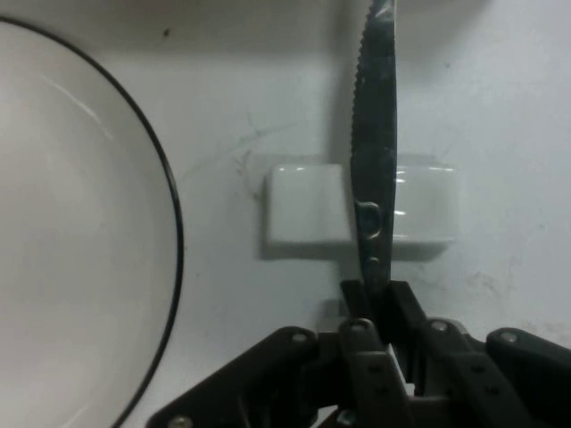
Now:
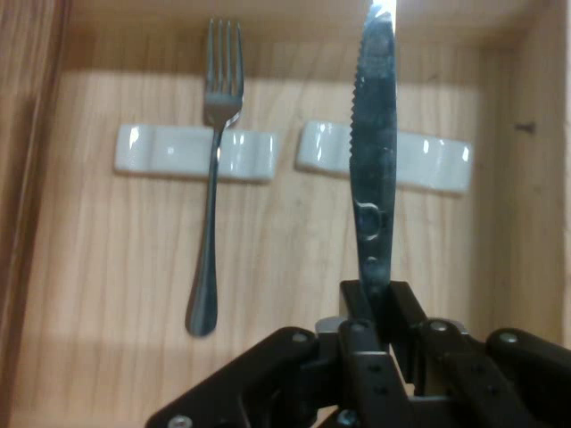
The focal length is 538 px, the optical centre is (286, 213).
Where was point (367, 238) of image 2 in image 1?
moved
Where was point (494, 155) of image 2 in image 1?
out of view
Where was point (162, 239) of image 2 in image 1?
out of view
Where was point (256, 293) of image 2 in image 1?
out of view
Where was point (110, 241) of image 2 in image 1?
out of view
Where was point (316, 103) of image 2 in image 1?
out of view
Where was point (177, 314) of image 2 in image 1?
out of view
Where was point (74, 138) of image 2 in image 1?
out of view
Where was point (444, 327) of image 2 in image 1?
on the gripper
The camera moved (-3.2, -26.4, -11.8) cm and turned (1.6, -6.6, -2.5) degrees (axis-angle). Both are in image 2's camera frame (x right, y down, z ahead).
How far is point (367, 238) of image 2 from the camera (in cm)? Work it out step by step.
Match in image 1: it moved, so can't triangulate
Estimated depth ≈ 17.7 cm
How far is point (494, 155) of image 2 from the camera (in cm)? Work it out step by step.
Match in image 1: out of view, so can't triangulate
Estimated depth ≈ 37.0 cm
